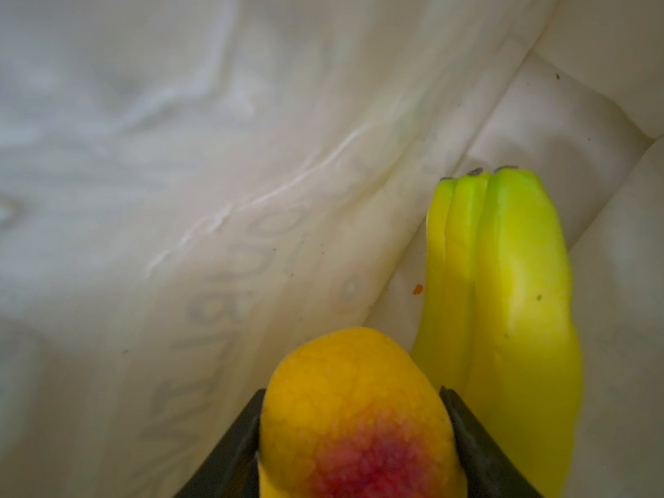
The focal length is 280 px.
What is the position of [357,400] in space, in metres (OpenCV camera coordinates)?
(0.007, 0.035, 0.069)

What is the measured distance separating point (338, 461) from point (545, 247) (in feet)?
0.314

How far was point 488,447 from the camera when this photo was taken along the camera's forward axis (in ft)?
0.219

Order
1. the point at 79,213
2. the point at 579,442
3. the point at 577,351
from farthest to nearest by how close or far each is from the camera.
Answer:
the point at 579,442 > the point at 577,351 > the point at 79,213

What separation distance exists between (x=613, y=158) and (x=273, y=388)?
0.752 ft

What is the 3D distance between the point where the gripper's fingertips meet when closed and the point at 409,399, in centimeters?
3.0

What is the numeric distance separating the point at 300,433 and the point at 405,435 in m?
0.025

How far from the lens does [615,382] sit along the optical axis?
0.504 feet

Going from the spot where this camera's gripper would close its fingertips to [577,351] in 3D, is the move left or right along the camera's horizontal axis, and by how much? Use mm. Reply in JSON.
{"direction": "right", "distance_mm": 82}

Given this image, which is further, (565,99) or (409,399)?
(565,99)

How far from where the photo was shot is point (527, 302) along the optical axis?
0.094m

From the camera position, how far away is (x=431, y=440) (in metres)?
0.067

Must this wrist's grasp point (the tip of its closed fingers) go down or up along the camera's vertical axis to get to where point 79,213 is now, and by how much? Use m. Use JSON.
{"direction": "up", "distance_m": 0.055}

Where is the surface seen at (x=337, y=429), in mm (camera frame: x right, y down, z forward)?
(2, 39, 66)

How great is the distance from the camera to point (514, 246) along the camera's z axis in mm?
97

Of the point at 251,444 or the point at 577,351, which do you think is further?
the point at 577,351

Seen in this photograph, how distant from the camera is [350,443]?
0.065 meters

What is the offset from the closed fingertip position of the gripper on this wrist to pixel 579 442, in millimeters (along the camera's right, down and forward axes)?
(141, 60, 62)

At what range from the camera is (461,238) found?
0.117 meters

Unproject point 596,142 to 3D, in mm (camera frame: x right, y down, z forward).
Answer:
(170, -64, 165)

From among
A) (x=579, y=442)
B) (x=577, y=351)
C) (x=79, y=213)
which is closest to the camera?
(x=79, y=213)

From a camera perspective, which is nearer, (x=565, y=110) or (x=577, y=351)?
(x=577, y=351)

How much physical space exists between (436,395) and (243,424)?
0.167 ft

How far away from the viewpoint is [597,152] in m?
0.164

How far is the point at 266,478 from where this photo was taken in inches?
2.63

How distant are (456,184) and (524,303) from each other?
56 millimetres

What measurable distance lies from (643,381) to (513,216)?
0.492 feet
